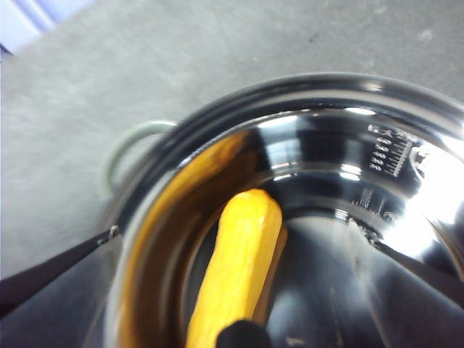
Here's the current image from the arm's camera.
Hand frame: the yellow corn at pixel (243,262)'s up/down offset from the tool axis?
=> Down 2.3 in
